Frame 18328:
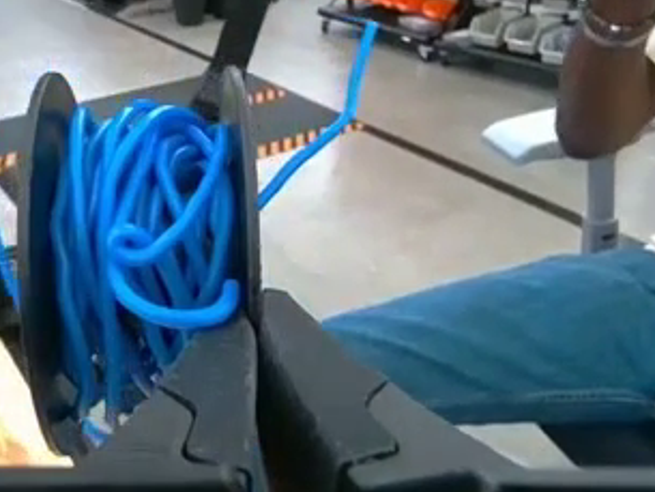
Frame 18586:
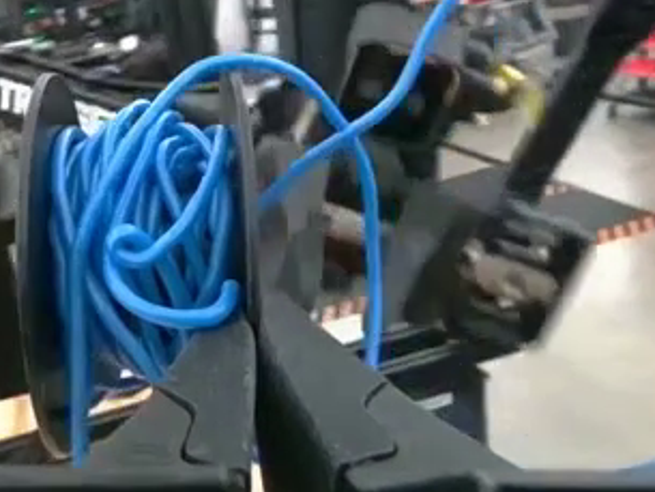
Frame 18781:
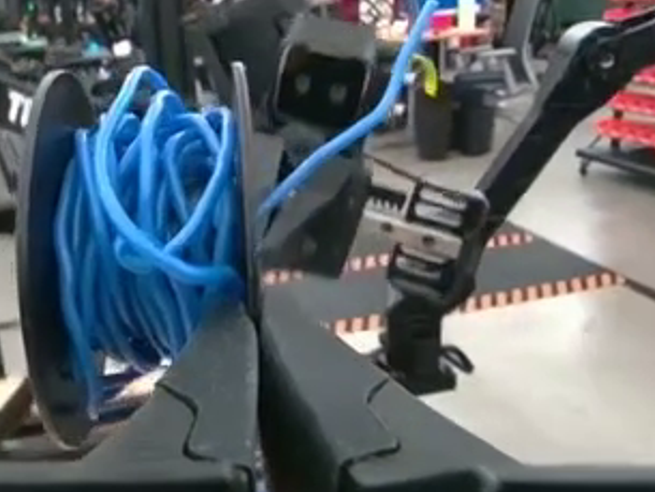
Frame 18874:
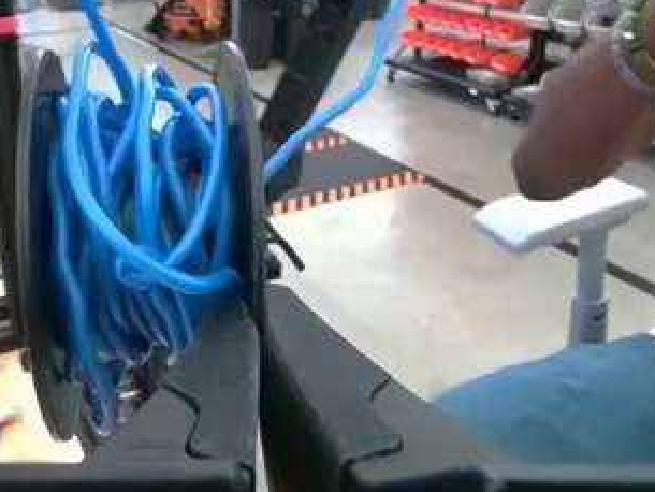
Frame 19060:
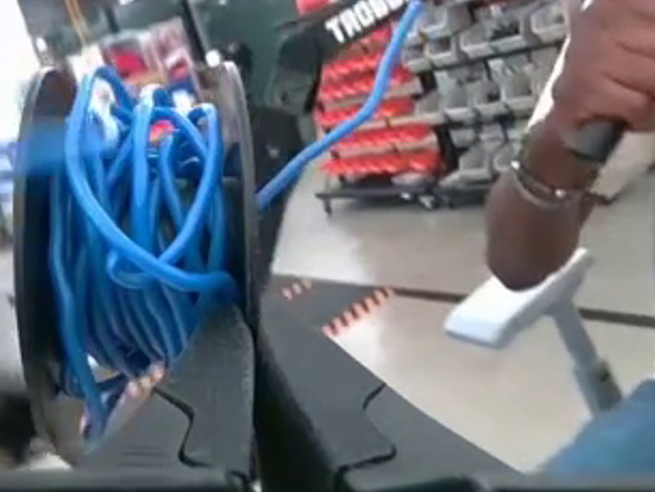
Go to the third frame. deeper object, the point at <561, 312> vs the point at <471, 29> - The point at <471, 29>.
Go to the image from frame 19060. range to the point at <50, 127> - 0.12 m.
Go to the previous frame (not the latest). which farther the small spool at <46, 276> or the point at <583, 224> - The point at <583, 224>.
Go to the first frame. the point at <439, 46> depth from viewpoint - 3.69 m.
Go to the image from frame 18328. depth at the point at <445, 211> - 2.44 m.
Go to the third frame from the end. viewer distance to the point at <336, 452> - 0.07 m.
